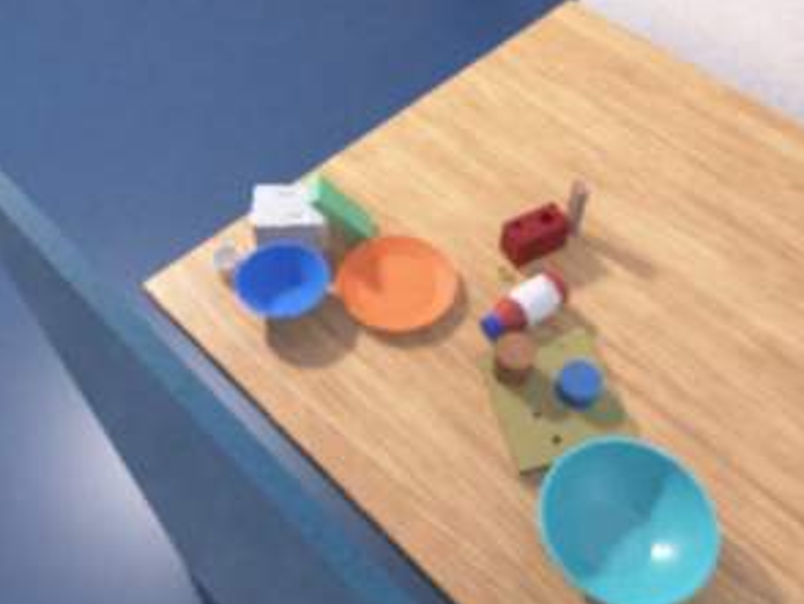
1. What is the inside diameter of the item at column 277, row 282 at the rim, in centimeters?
10.7
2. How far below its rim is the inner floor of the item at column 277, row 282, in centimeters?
4.1
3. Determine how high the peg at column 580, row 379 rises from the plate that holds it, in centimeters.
2.6
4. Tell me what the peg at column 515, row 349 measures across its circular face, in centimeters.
4.7
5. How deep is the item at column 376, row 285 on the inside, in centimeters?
1.3
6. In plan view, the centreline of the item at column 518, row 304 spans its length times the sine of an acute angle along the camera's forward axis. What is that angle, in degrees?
36
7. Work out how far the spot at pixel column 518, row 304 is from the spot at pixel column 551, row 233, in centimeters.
12.1
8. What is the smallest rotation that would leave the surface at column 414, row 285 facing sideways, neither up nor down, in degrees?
90
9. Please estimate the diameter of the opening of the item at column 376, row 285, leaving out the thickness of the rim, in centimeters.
14.5
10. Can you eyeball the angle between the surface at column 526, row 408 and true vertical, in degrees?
89
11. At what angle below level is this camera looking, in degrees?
55
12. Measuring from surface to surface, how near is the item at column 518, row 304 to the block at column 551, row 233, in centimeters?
3.8
